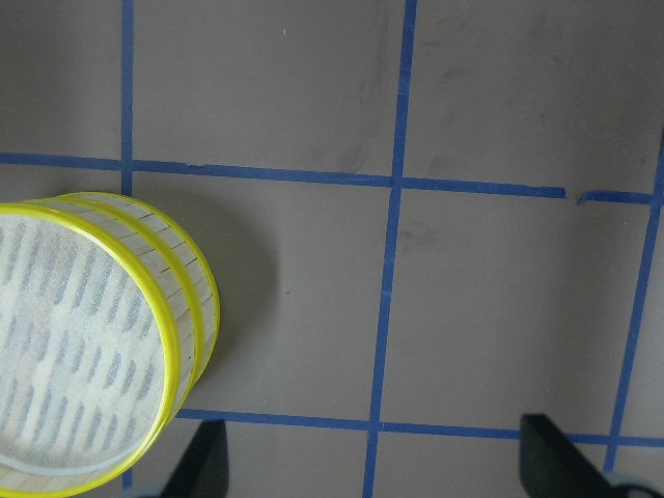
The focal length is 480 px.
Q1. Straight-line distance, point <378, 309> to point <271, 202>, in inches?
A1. 5.6

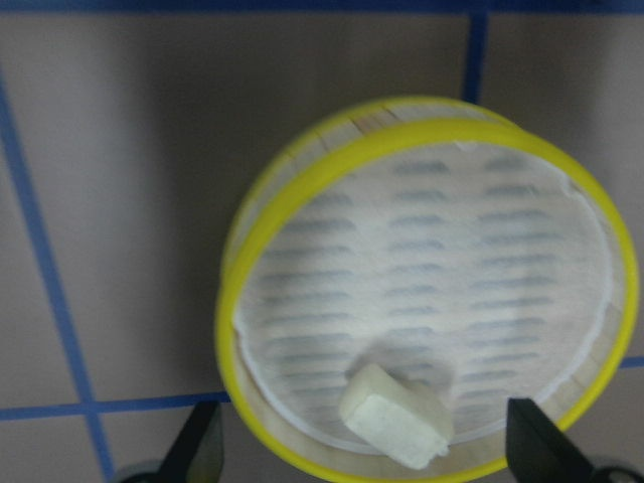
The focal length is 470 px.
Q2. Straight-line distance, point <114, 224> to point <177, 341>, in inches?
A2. 3.4

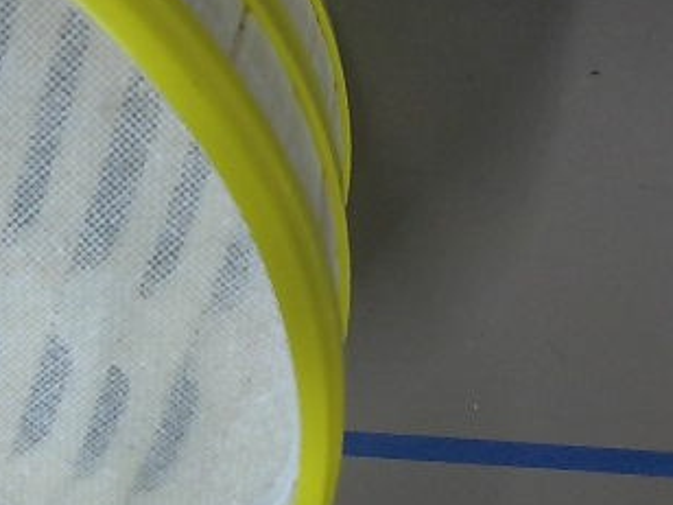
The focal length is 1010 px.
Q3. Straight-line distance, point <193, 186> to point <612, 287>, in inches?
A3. 6.3

